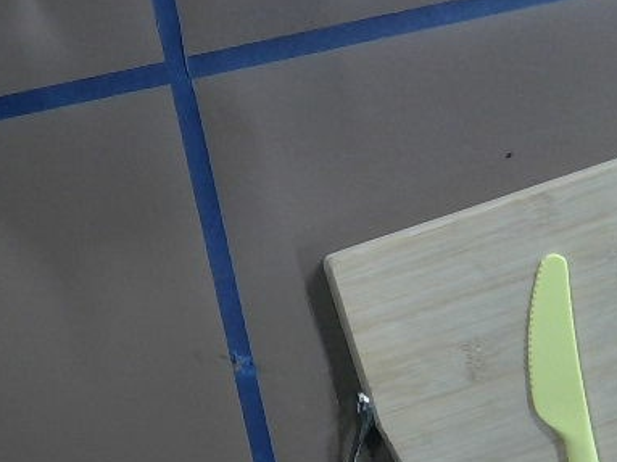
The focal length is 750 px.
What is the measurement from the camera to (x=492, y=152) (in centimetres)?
34.8

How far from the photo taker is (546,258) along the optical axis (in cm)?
33.8

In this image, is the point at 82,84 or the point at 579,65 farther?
the point at 579,65

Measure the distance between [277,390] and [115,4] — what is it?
186mm

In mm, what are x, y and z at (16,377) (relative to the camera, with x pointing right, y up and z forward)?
(-131, -66, 325)

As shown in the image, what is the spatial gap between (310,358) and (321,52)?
0.449 ft

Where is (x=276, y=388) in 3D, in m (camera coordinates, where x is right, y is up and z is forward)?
(-0.015, -0.072, 0.338)

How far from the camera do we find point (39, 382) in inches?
12.83

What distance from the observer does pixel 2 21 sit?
1.062 feet

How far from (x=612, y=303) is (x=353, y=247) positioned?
117mm

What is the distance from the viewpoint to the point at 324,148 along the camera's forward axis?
340 mm

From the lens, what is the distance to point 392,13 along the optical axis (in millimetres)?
343

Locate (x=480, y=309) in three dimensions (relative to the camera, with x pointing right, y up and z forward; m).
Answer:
(0.075, -0.035, 0.336)

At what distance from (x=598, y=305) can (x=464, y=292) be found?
0.06m

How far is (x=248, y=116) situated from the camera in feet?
1.10

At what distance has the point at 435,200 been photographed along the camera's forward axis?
0.35m

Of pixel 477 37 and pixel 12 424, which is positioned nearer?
pixel 12 424

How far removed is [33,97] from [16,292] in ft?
0.28

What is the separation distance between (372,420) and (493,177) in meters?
0.12

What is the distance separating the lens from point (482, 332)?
33.6 centimetres
